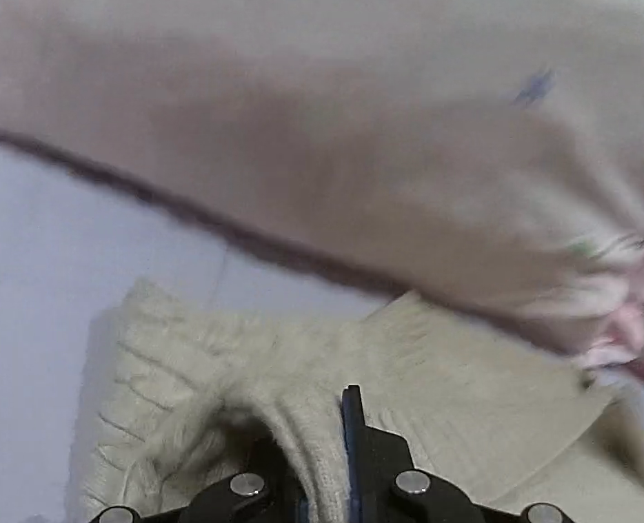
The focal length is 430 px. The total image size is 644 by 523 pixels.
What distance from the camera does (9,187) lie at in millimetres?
157

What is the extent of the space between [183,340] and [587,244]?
22.7 cm

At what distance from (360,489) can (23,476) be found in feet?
0.33

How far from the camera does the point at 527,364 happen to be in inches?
9.80

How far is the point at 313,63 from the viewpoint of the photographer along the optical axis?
0.15 metres

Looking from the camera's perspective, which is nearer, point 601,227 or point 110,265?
point 110,265

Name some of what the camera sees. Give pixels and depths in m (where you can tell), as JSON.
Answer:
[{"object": "cream cable-knit sweater", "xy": [209, 370]}, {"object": "pink pillow", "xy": [333, 87], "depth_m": 0.155}]

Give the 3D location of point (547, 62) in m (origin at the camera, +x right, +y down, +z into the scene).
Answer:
(0.099, -0.091, 0.156)

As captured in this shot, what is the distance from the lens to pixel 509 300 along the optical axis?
0.25 metres

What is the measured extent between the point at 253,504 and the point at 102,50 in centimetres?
16.9

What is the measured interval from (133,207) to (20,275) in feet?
0.21

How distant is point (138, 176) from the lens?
0.604ft

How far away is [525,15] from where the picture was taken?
0.14 metres

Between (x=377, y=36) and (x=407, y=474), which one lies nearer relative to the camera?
(x=407, y=474)

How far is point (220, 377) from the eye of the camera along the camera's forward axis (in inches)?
5.63

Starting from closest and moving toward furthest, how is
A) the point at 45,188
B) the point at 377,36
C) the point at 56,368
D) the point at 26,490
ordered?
the point at 26,490
the point at 56,368
the point at 377,36
the point at 45,188

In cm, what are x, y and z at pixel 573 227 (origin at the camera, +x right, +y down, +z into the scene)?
(14.2, -2.2, 21.2)

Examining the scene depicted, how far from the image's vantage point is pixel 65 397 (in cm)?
11.5
